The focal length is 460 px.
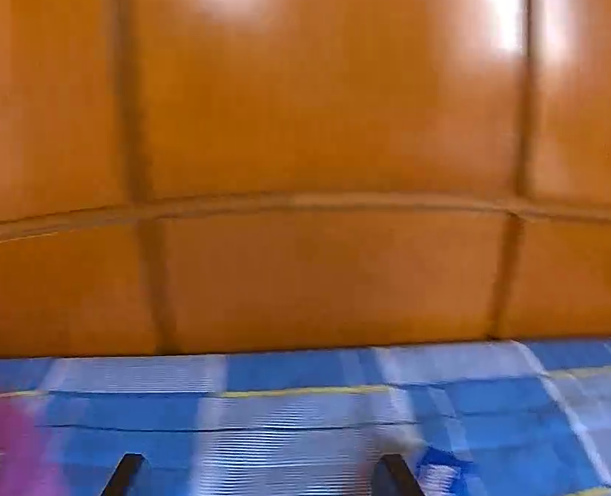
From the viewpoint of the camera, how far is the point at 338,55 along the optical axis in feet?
1.27

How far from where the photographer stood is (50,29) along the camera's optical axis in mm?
342

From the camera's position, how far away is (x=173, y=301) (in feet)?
1.51

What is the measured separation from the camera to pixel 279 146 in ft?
1.36

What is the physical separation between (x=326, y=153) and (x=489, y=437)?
0.965ft

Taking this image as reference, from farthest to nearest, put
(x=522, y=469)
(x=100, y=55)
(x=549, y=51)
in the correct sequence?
(x=549, y=51), (x=100, y=55), (x=522, y=469)

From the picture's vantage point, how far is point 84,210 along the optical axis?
0.41 m

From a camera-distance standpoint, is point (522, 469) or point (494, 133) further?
point (494, 133)

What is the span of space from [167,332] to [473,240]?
13.63 inches

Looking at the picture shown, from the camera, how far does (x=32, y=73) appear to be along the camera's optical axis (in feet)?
1.16

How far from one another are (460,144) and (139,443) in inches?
15.97

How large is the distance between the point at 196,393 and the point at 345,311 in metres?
0.18

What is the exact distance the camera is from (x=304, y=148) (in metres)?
0.42

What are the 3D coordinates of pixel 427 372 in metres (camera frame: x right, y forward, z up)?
(0.125, 0.436, -0.121)

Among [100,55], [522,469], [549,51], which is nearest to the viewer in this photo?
[522,469]

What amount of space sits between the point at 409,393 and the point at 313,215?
193mm

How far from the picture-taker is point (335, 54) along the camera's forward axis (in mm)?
387

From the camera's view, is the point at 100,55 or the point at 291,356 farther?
the point at 291,356

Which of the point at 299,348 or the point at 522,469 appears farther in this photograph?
the point at 299,348

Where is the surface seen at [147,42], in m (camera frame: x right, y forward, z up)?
(-0.133, 0.362, 0.190)

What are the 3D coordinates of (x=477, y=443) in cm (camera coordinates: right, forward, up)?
(15.2, 34.7, -16.0)

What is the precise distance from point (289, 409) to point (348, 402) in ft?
0.18

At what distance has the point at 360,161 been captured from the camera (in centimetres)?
42.8
